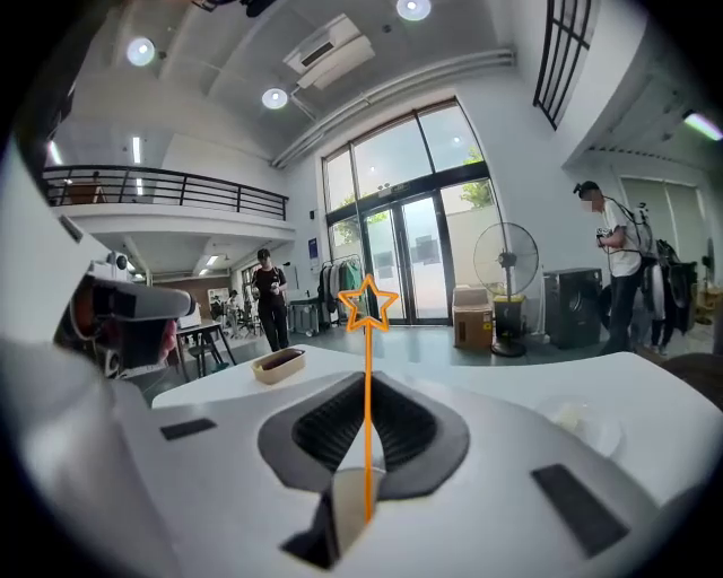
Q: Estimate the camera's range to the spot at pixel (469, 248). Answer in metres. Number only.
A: 2.66
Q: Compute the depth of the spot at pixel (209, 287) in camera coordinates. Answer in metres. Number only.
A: 5.42
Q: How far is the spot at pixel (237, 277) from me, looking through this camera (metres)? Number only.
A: 6.13
